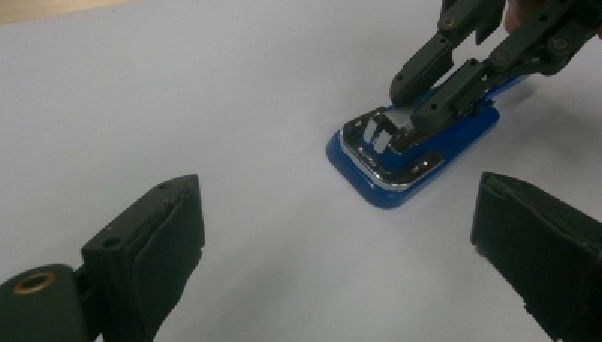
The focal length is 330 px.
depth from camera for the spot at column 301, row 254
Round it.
16 centimeters

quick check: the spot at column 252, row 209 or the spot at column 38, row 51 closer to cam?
the spot at column 252, row 209

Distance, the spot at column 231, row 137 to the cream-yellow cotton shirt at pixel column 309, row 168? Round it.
not in the image

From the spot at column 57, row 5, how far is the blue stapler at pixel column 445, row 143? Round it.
33 centimeters

